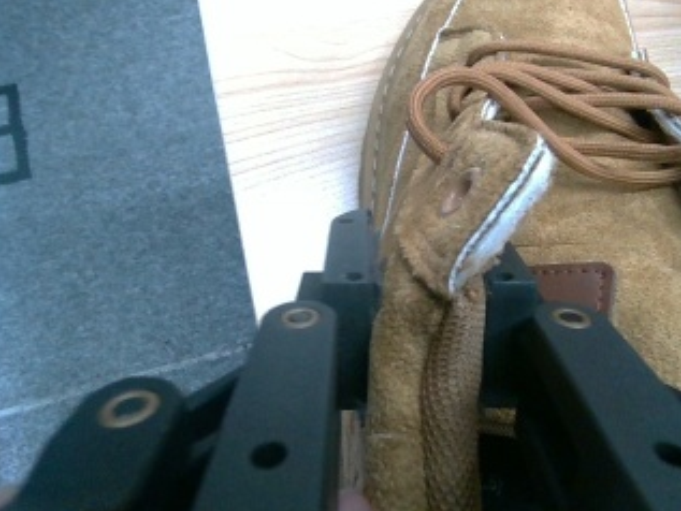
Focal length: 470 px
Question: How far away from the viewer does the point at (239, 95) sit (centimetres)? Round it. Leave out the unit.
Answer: 23

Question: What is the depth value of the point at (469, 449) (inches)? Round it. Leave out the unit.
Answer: 3

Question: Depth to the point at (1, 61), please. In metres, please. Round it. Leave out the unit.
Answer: 0.91

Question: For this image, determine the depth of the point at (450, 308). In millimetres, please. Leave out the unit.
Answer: 82

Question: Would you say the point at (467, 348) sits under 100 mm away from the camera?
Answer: yep

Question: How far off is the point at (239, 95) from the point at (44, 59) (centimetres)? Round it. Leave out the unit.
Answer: 91

